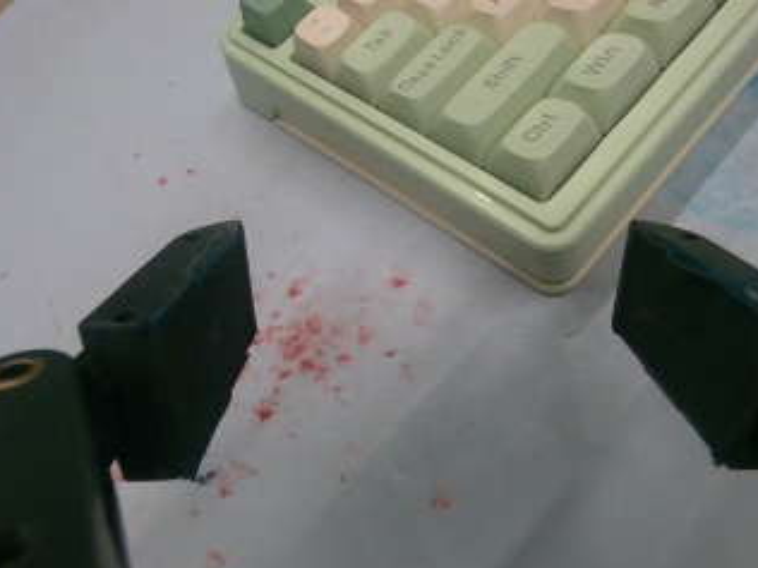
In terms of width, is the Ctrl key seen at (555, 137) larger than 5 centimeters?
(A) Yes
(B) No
(B) No
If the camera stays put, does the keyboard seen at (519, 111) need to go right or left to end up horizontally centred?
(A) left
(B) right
(A) left
